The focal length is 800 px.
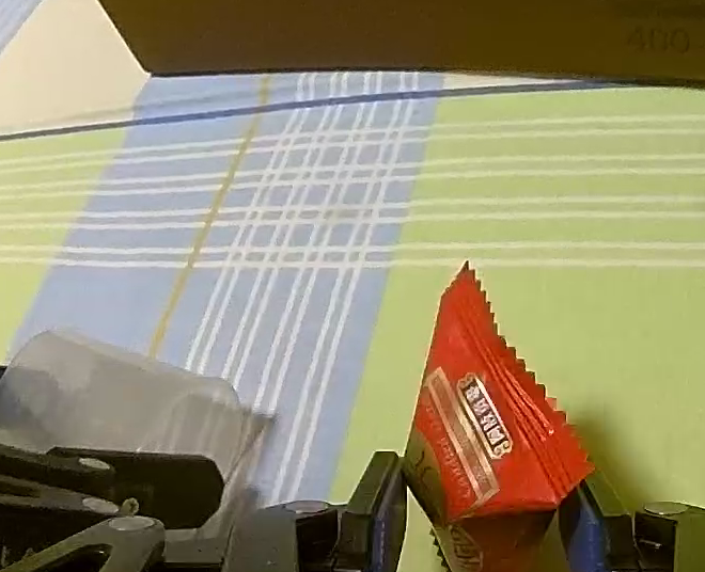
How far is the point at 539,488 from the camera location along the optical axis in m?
0.110

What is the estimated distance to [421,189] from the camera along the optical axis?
0.843 feet

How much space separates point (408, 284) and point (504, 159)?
0.054 metres

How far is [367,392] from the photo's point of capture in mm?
220

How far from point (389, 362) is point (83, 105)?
0.744ft

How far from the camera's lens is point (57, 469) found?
0.149 m

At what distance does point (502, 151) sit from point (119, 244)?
0.146 metres

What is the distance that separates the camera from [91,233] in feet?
1.002

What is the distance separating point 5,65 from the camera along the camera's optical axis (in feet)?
1.392

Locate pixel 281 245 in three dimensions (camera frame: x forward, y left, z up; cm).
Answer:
(26.4, 2.4, 1.3)

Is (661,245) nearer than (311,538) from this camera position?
No

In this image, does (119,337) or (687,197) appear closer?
(687,197)

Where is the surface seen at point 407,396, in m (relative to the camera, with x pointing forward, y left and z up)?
(0.215, -0.015, -0.030)

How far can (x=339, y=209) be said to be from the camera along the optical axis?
0.265 m

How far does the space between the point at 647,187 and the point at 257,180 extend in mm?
137

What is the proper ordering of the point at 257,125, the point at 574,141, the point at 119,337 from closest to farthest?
the point at 574,141 → the point at 119,337 → the point at 257,125

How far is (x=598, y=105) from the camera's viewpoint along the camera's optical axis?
9.91 inches

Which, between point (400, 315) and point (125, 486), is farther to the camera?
point (400, 315)

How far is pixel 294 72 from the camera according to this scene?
316 millimetres

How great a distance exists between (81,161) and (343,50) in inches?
5.09

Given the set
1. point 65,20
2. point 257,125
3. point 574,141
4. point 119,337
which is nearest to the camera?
point 574,141

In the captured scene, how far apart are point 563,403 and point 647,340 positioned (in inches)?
1.11

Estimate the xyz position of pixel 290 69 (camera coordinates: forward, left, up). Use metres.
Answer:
(0.314, 0.027, 0.087)
